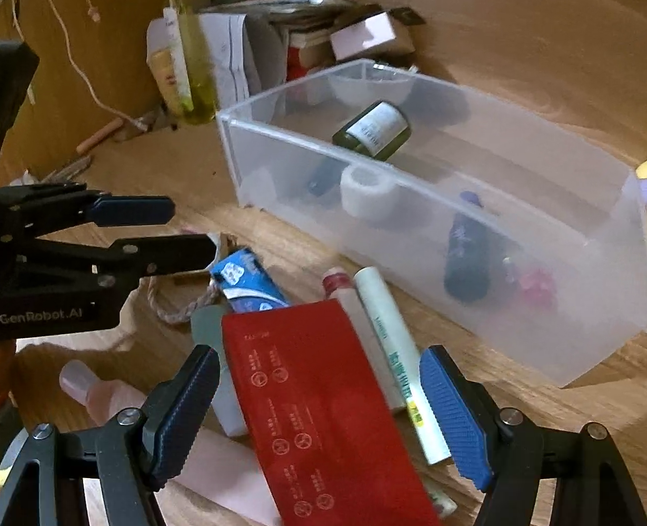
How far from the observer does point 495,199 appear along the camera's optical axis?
0.774 feet

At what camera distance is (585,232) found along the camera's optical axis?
0.208 m

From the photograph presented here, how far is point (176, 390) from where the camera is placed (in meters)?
0.080

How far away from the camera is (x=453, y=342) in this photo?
0.520 feet

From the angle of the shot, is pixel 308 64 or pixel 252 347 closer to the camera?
pixel 252 347

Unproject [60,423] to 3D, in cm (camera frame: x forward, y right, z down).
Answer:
(12.4, -15.2, 9.2)

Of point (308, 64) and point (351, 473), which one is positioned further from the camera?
point (308, 64)

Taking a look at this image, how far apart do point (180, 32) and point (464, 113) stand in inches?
12.08

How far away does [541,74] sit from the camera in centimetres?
24.6

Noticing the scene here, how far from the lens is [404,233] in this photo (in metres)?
0.151

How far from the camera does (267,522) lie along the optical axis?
0.097m

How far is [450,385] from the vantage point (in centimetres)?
8.7

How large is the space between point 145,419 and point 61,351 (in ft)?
0.507

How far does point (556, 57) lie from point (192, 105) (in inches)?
16.49

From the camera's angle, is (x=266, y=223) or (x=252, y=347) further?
(x=266, y=223)

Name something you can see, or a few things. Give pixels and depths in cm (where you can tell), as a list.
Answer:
- dark purple bottle [468,256]: 13.0 cm
- clear plastic bin [587,288]
- white tape roll [368,190]: 14.7 cm
- flat red pouch [329,440]: 10.4 cm
- dark green glass bottle [374,129]
- blue foil packet [247,282]: 17.2 cm

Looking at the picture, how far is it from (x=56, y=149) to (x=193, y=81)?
0.225 m

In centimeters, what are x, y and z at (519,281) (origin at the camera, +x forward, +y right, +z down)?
(11.7, 8.1, 0.7)
